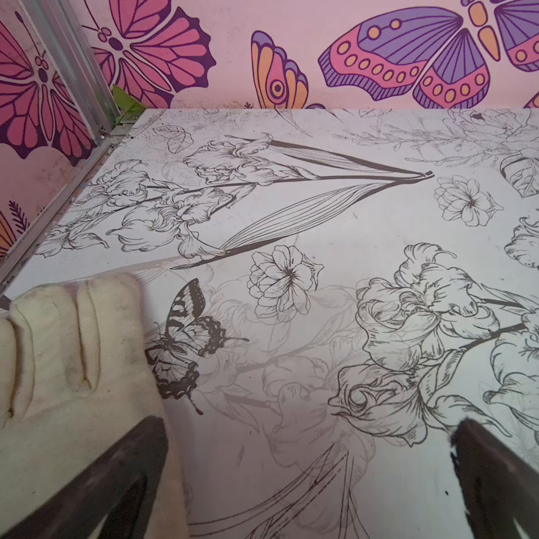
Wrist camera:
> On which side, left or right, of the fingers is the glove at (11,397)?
Left
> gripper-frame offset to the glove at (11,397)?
Left: 15.0 cm, then down: 3.6 cm, then forward: 4.5 cm
